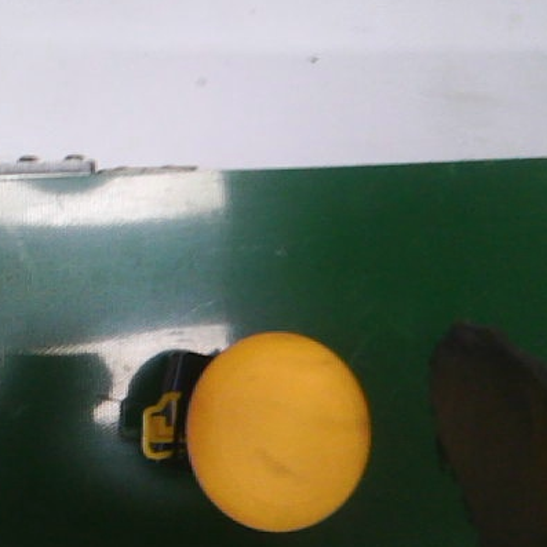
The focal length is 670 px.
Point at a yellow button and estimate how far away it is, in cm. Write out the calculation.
Position in the image: (277, 415)
Endpoints: (186, 431), (369, 431)
Span in pixels = 369 − 186 = 183 px
True span ≈ 4.1 cm
Depth = focal length × true span / span in pixels = 670 × 4.1 / 183 = 15.0 cm
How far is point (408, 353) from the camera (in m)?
0.22
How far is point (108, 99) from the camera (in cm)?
29.5
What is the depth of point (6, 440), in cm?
19.4
